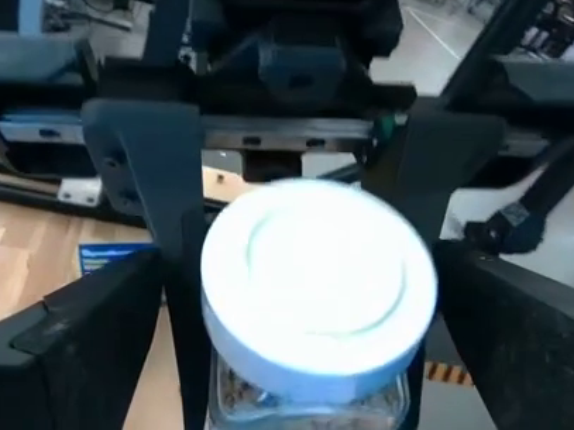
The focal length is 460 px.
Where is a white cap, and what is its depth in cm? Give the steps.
Position in the image: (319, 275)
Edges: (203, 291), (436, 291)
Apparent span = 436 − 203 = 233 px
Physical span ≈ 4.4 cm
Distance = focal length × physical span / apparent span = 460 × 4.4 / 233 = 8.7 cm
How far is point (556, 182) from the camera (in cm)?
63.8
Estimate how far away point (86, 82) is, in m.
0.123
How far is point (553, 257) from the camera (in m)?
2.571
